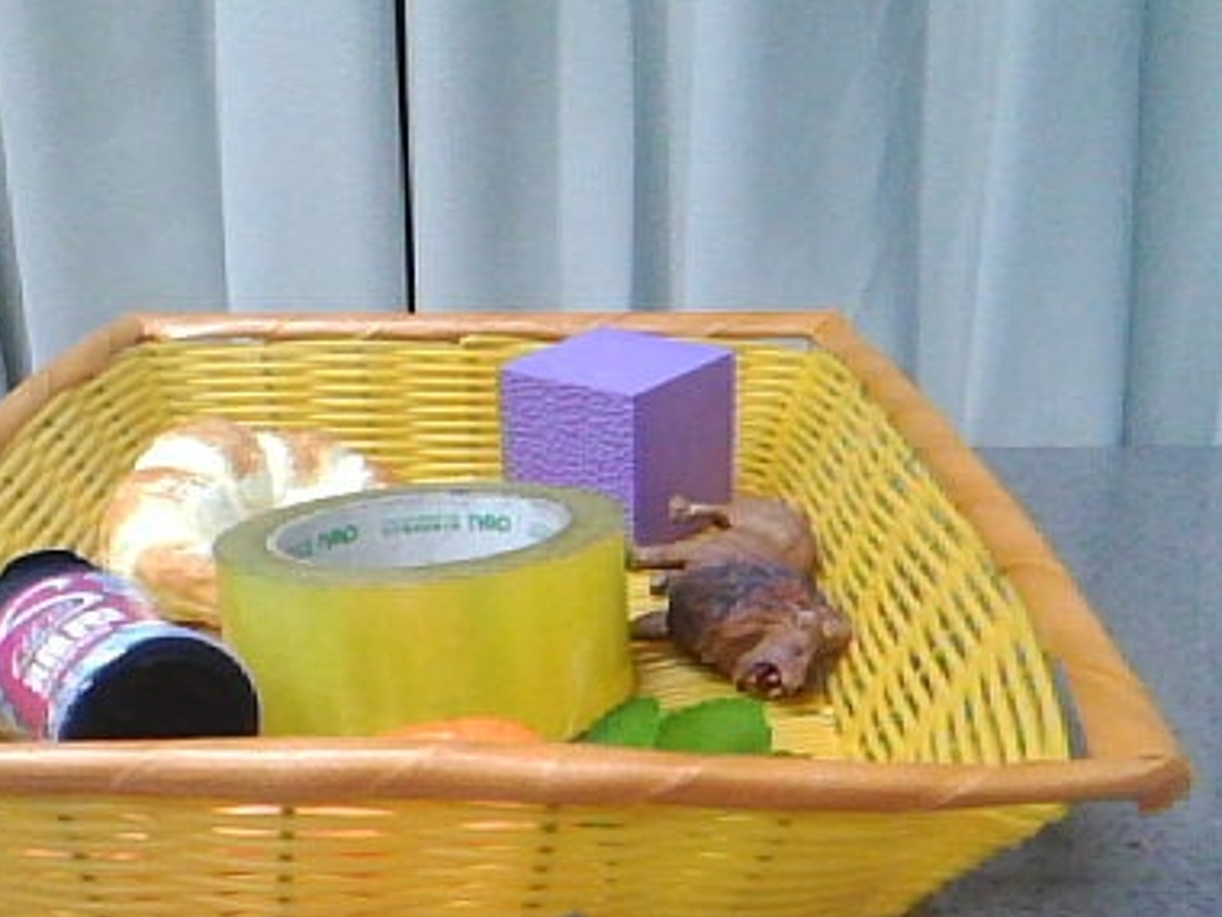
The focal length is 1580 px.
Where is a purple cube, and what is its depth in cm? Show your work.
Pixel: (622, 426)
Edges: (504, 433), (735, 440)
Size in the image = √((735 - 504)² + (440 - 433)²) = 231 px
Real size ≈ 8.1 cm
Depth = focal length × real size / size in the image = 1580 × 8.1 / 231 = 55.4 cm
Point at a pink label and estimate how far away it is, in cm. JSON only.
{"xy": [104, 657], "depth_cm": 34.6}
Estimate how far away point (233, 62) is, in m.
0.713
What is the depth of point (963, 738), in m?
0.334
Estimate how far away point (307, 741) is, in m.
0.267
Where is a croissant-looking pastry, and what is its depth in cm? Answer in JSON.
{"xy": [207, 493], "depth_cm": 49.6}
